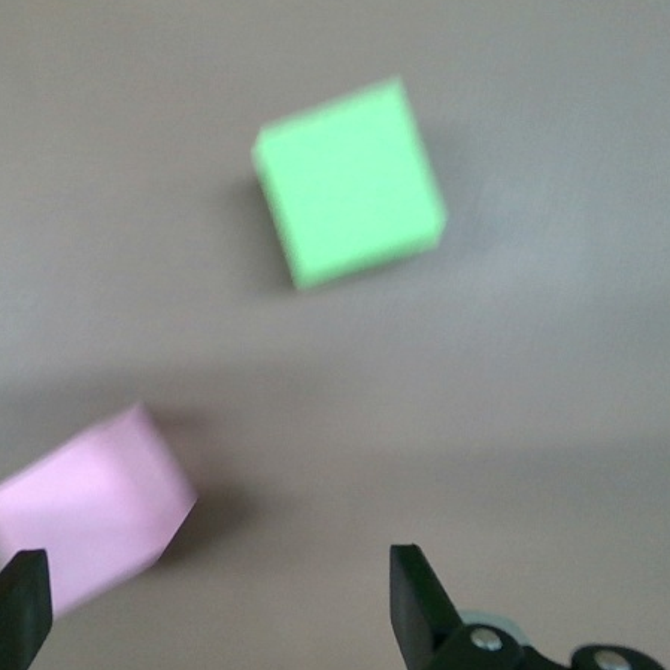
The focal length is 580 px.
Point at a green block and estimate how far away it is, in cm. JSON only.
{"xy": [343, 170], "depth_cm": 21.9}
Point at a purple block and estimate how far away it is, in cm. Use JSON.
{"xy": [105, 502], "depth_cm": 23.4}
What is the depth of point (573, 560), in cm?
27.6
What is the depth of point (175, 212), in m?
0.29
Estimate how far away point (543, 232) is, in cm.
27.0
